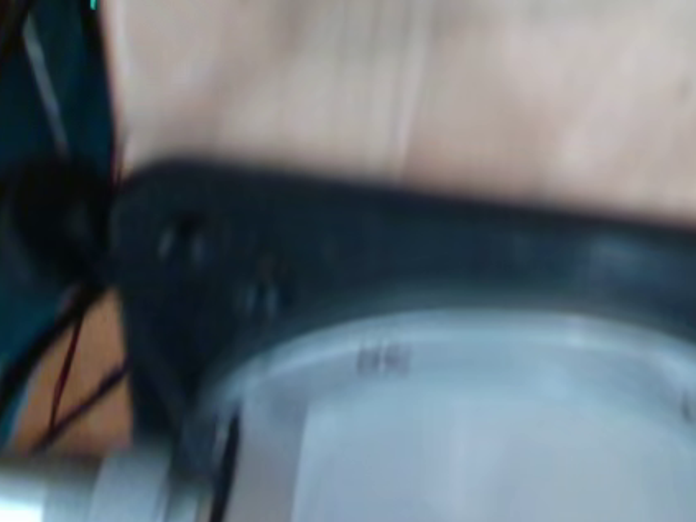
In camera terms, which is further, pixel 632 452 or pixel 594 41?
pixel 632 452

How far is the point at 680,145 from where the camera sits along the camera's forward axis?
0.145 metres

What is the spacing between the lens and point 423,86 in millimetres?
140

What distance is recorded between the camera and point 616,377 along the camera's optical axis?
0.550 feet

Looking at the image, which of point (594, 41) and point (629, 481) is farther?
point (629, 481)

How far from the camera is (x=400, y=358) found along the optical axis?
0.169m

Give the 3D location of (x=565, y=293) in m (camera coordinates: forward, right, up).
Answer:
(0.164, 0.035, -0.005)

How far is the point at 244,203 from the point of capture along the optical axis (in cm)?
15.5

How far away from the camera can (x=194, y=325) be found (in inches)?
7.19

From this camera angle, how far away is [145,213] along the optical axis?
6.28 inches

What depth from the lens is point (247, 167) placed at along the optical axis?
155 mm

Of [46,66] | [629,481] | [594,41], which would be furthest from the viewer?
[46,66]

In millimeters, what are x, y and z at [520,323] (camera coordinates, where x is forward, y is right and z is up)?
(163, 28, -10)

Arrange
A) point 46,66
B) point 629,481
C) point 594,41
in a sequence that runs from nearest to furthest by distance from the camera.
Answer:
point 594,41, point 629,481, point 46,66

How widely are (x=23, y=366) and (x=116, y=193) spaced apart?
8.7 cm

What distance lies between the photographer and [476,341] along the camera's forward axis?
165 millimetres

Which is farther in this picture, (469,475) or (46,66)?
(46,66)

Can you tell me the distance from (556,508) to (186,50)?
0.313ft

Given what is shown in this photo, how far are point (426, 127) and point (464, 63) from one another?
0.52 inches

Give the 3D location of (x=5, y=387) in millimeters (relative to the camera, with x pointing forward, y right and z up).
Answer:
(229, -78, -29)

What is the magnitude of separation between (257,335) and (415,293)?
32 mm

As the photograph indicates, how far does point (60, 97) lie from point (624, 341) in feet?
3.631

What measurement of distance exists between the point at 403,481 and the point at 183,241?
0.178 ft
